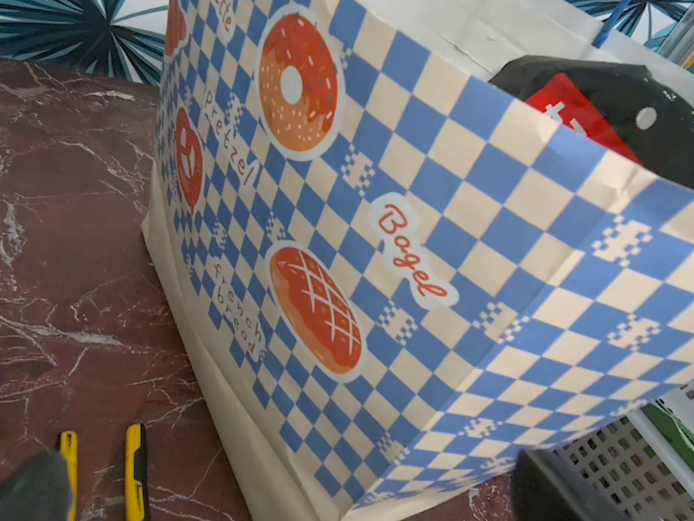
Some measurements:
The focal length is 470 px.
Prompt: Give the end-effector-frame move to the bag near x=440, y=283, all three parts. A rough figure will do. Tell me briefly.
Response: Roughly 46 mm right, 4 mm up and 54 mm forward.

